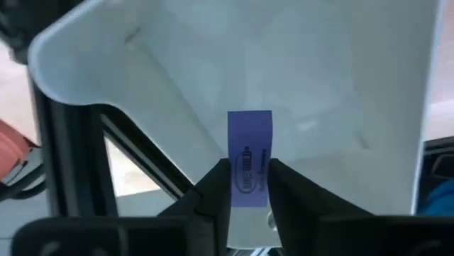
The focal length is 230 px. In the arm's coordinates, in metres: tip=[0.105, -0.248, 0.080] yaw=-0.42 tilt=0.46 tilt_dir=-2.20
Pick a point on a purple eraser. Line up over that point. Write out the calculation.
Purple eraser: at (250, 142)
Where the gripper would land: (250, 170)
Error right in the picture ≈ -0.001 m
Error up in the picture ≈ 0.018 m
Picture right, in the arm's axes = (cos(yaw), sin(yaw)) = (cos(-0.42), sin(-0.42)) = (0.913, -0.408)
Picture up, in the arm's axes = (-sin(yaw), cos(yaw)) = (0.408, 0.913)
Move = error right · picture right + error up · picture up = -0.001 · (0.913, -0.408) + 0.018 · (0.408, 0.913) = (0.006, 0.017) m
Target = tip + move = (0.105, -0.248) + (0.006, 0.017) = (0.111, -0.231) m
Length of the move = √(0.006² + 0.017²) = 0.018 m
Already lined up (within 0.02 m)? 0.018 < 0.02, so yes
